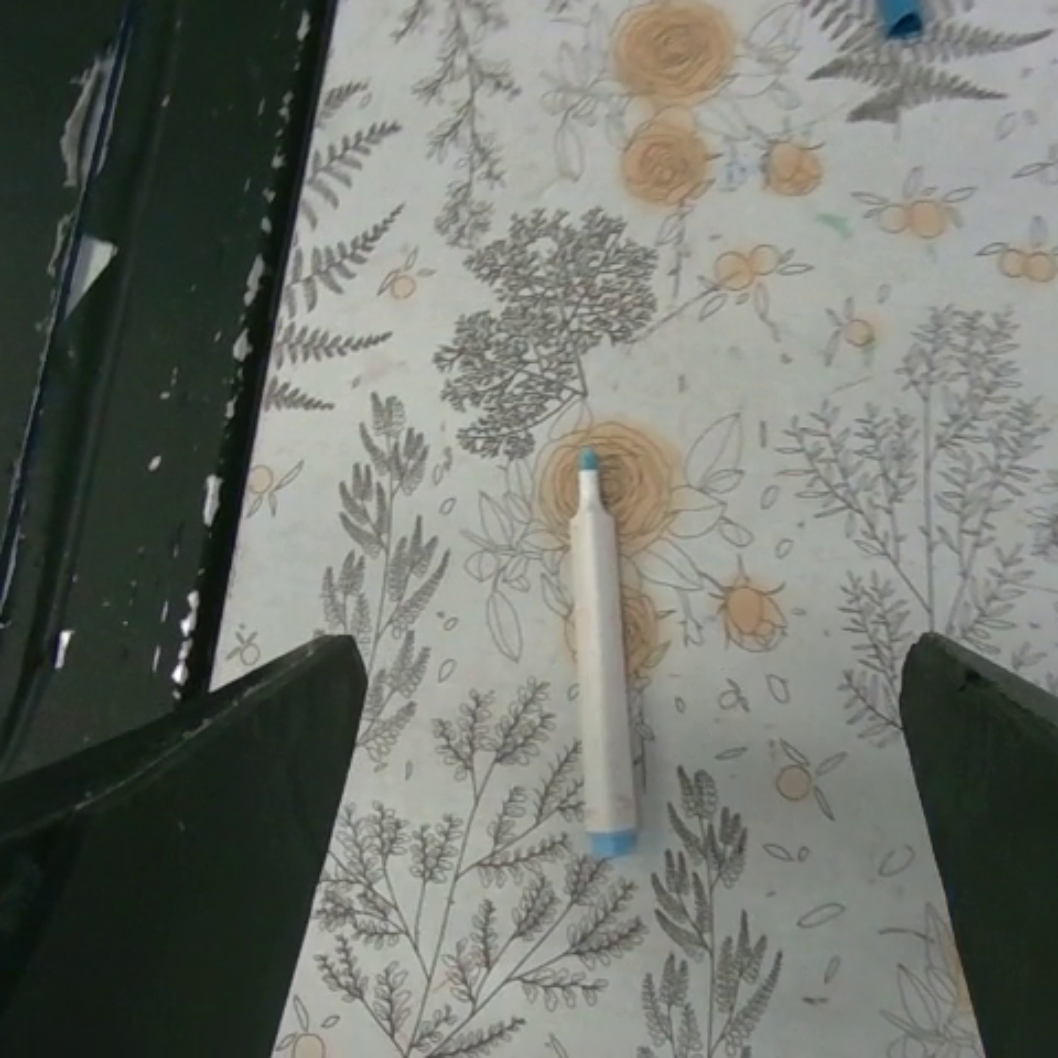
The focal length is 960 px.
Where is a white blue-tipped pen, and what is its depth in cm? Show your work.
Position in the image: (591, 527)
Edge pixels: (589, 450), (613, 855)
Size in pixels = √((613 − 589)² + (855 − 450)²) = 406 px
Real size ≈ 11.1 cm
Distance = focal length × real size / size in pixels = 960 × 11.1 / 406 = 26.2 cm
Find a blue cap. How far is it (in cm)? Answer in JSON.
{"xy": [611, 843], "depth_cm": 24.8}
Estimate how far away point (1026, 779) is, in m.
0.101
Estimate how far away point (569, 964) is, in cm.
25.3
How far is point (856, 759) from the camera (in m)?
0.260
